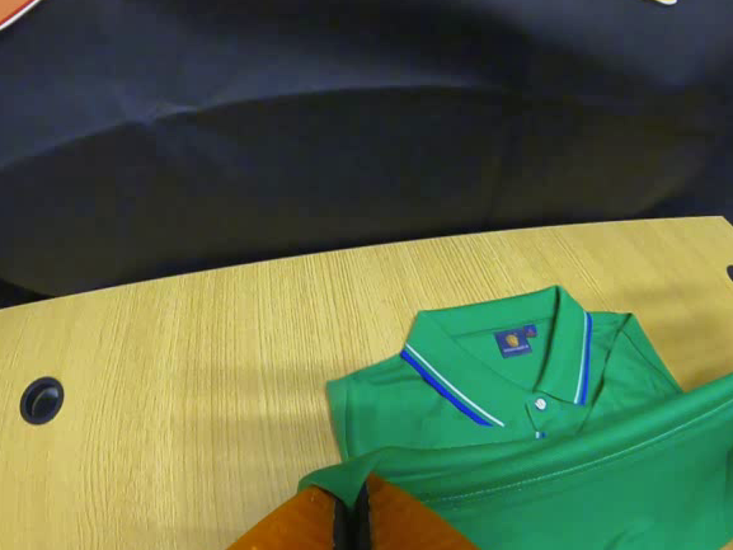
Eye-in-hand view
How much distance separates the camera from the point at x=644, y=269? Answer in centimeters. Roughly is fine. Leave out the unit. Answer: 45
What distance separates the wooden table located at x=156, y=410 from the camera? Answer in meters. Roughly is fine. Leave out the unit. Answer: 0.30
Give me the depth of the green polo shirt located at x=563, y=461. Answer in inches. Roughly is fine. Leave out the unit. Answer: 10
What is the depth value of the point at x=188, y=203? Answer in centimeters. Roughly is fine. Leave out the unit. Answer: 31
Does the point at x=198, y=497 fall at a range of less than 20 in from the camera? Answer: Yes.
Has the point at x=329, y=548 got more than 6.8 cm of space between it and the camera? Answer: Yes.
